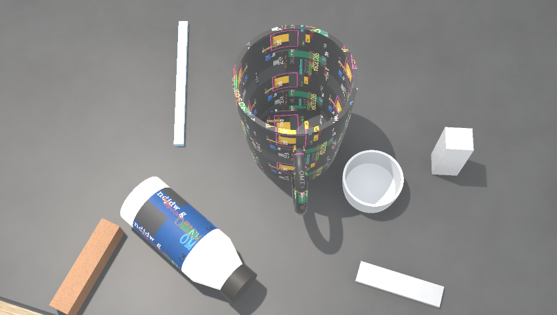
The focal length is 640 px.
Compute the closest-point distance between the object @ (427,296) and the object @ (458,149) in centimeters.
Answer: 9.6
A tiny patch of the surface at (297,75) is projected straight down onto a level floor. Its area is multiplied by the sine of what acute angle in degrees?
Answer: 4
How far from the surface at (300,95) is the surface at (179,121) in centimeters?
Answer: 11.4
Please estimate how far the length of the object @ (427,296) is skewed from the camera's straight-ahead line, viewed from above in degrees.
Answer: 70
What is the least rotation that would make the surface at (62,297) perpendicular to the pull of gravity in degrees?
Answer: 0
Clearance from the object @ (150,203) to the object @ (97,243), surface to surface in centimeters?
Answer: 0.7
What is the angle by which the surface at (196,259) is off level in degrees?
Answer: 26
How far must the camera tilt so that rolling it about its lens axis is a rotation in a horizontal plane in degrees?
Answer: 23
